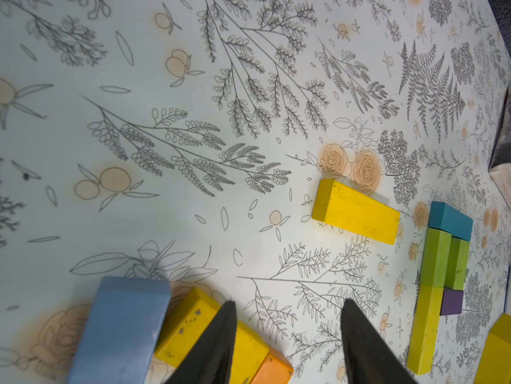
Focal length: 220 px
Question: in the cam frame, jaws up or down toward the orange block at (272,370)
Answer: Down.

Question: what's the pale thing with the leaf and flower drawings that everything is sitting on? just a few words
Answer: a patterned cloth

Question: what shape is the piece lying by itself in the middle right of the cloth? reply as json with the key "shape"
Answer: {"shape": "rectangular block"}

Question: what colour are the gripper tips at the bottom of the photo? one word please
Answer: black

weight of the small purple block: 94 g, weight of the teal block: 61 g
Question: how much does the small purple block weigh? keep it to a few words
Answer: 94 g

